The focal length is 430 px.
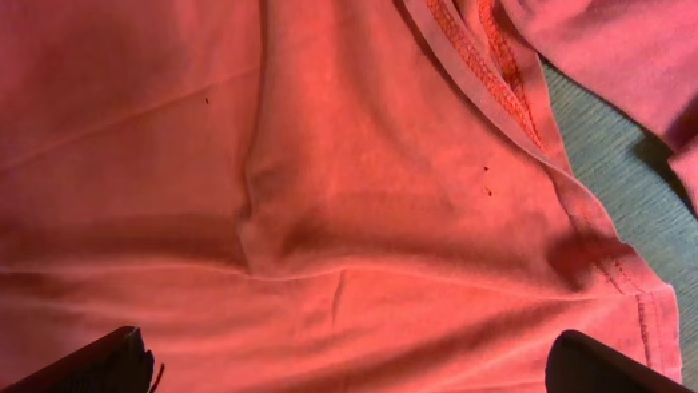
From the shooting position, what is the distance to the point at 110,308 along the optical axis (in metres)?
0.283

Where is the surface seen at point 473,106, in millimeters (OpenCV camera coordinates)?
(56, -40, 194)

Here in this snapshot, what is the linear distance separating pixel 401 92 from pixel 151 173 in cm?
14.9

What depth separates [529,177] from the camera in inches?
7.77

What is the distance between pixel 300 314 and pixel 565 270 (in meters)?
0.141

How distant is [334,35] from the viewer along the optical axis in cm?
19.9

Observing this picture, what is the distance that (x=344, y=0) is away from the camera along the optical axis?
193 mm

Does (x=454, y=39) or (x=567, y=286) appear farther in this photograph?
(x=567, y=286)

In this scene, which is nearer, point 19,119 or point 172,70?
point 172,70

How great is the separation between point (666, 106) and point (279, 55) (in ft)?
0.554

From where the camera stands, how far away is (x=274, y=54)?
208mm

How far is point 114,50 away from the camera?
230 mm

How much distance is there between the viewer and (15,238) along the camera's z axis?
0.286m

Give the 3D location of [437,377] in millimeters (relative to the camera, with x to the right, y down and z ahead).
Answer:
(49, 100, 239)

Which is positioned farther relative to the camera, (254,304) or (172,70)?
(254,304)

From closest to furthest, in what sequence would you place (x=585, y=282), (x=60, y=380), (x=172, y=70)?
(x=60, y=380)
(x=585, y=282)
(x=172, y=70)

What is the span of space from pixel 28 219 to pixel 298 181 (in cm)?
19.2

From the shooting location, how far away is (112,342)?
8.3 centimetres

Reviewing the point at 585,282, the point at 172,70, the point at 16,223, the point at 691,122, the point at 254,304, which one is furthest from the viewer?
the point at 16,223

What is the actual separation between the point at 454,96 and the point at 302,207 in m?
0.094

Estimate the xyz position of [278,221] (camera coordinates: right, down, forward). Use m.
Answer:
(-0.038, 0.013, 0.234)

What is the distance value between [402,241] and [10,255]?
0.879ft

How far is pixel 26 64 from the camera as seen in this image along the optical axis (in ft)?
0.810
